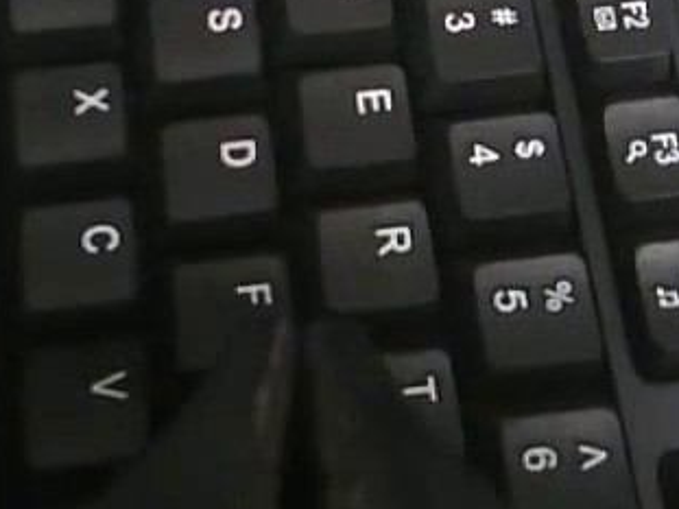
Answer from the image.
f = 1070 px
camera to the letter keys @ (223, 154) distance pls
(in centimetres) 13.9 centimetres from the camera.
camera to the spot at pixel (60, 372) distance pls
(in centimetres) It's 13.3 centimetres away.
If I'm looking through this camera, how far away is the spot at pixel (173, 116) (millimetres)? Close to 141 millimetres.
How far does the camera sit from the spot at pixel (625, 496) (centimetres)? Around 13.2 centimetres.
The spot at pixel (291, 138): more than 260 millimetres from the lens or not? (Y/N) N.
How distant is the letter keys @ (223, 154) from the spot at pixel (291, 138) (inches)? Just about 0.4 inches.
